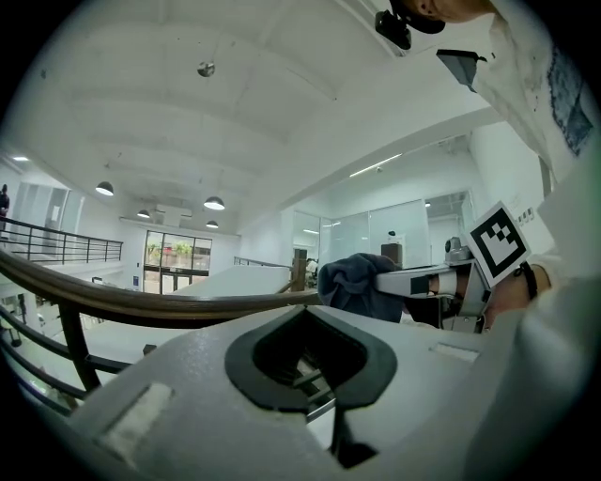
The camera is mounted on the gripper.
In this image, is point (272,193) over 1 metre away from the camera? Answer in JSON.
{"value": true}
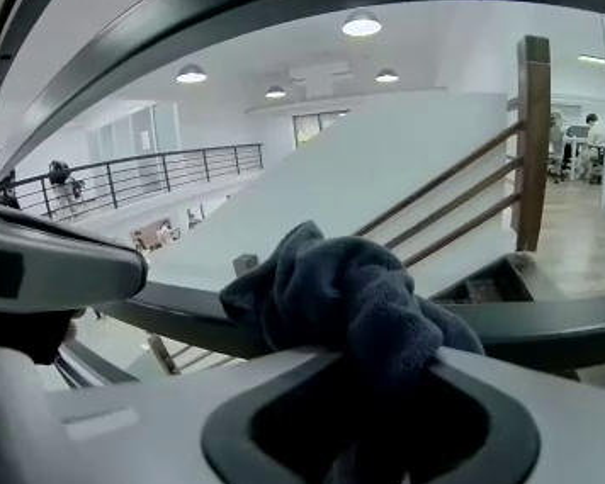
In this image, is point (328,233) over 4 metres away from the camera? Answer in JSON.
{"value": false}
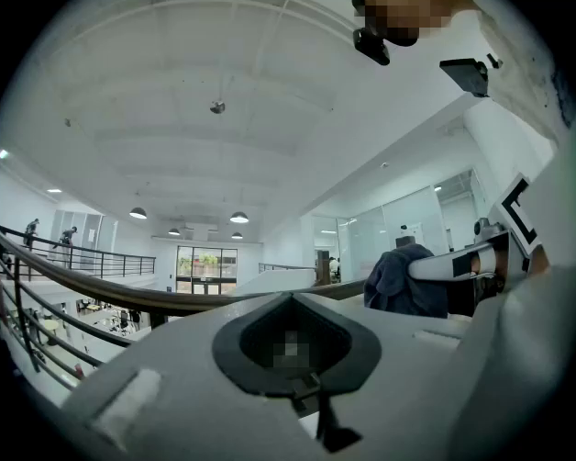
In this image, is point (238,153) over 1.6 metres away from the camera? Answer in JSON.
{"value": true}
